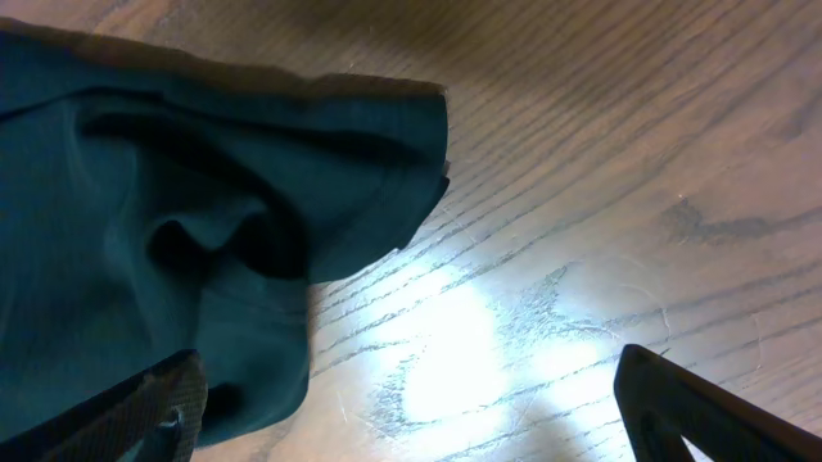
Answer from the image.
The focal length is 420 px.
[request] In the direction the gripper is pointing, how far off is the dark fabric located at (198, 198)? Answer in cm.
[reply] About 10.1 cm.
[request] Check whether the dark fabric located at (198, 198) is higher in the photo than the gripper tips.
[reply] Yes.
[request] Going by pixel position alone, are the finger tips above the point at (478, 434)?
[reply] Yes.
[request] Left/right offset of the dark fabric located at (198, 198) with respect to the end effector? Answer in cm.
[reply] My estimate is 9.3 cm to the left.
